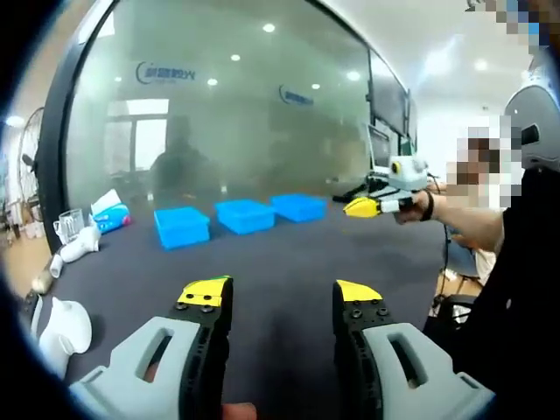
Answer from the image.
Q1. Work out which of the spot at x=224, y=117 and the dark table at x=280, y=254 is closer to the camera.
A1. the dark table at x=280, y=254

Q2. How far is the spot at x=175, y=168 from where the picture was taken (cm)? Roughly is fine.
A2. about 56cm

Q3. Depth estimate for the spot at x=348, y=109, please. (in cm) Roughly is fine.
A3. about 113cm

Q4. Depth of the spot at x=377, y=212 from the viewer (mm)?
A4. about 298mm

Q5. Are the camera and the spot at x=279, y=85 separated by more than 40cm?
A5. yes

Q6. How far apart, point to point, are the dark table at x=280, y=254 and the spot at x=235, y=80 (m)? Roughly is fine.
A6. about 0.69m

